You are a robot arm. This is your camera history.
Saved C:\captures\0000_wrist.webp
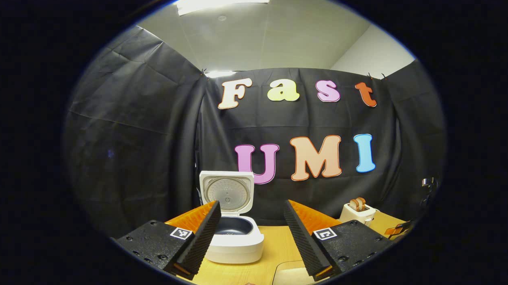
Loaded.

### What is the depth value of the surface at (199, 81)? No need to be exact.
Approximately 991 millimetres

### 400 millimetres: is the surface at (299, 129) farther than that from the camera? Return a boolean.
True

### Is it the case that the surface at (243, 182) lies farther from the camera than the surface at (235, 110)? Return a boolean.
False

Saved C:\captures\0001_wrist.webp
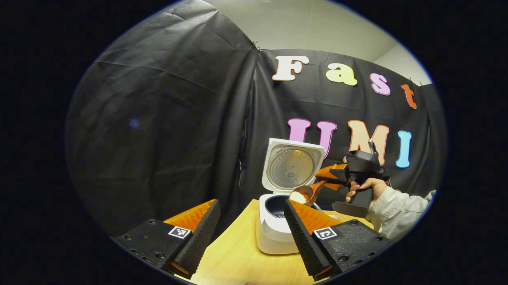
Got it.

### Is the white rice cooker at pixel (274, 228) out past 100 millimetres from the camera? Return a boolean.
True

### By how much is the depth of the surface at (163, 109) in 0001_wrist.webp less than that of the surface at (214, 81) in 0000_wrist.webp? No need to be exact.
758 millimetres

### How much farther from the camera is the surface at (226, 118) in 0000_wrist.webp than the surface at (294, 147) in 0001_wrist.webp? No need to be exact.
477 millimetres

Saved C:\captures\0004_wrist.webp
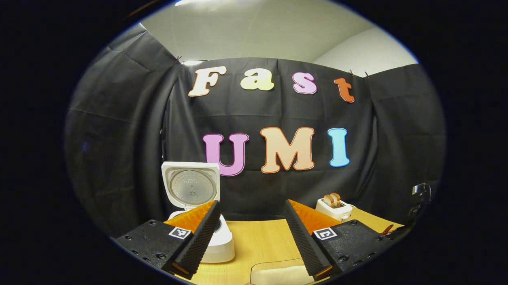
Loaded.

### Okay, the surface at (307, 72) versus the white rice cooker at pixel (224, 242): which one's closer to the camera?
The white rice cooker at pixel (224, 242)

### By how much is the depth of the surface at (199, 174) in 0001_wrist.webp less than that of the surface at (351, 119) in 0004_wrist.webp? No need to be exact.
215 millimetres

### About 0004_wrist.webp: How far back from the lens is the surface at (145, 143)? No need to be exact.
Approximately 556 millimetres

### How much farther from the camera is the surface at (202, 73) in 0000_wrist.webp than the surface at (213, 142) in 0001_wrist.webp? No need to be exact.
443 millimetres

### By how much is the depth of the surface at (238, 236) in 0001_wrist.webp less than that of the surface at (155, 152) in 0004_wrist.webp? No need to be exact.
271 millimetres

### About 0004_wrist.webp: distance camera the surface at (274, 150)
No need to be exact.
Approximately 722 millimetres

